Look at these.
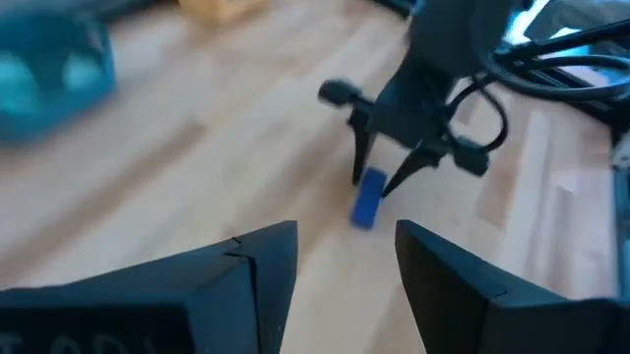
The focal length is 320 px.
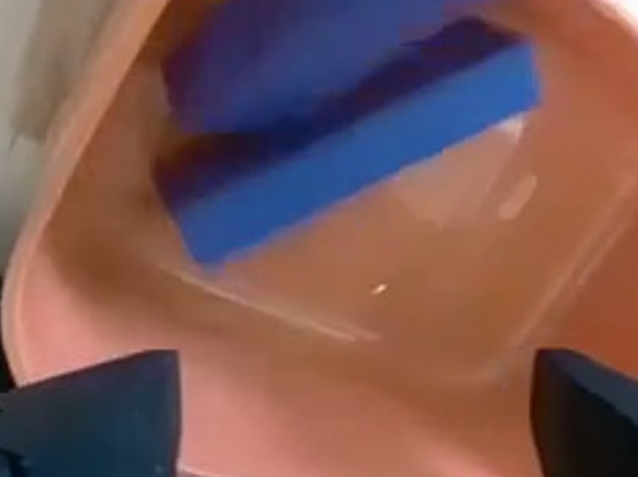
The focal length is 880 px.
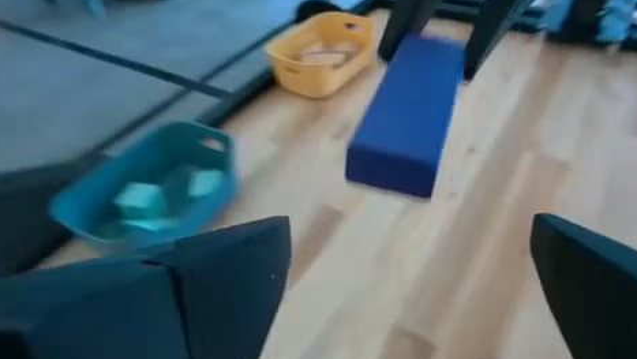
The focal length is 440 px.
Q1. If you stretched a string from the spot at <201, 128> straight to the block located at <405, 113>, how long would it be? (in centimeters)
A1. I'd say 40.1 centimetres.

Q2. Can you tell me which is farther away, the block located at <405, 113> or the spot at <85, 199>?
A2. Looks like the spot at <85, 199>.

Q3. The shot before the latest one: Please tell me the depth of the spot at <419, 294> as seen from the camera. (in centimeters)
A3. Looks like 21.2 centimetres.

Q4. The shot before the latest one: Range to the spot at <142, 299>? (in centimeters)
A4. The spot at <142, 299> sits about 18.1 centimetres away.

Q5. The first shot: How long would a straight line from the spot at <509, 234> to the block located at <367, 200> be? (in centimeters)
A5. approx 19.5 centimetres

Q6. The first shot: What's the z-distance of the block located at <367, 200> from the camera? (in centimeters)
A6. Depth: 36.1 centimetres.

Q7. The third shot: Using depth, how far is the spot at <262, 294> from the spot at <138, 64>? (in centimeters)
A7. Around 277.5 centimetres.

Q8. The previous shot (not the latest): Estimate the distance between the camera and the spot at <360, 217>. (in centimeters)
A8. I'd estimate 19.8 centimetres.

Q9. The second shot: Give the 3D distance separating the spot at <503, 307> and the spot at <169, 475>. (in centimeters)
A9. They're about 14.0 centimetres apart.

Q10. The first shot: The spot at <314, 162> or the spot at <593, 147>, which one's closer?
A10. The closer one is the spot at <314, 162>.

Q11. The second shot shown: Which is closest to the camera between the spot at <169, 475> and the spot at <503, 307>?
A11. I'd say the spot at <169, 475>.

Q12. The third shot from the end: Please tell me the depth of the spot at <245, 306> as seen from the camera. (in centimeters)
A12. About 5.6 centimetres from the camera.

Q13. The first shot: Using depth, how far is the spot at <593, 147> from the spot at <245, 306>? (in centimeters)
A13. I'd say 71.2 centimetres.

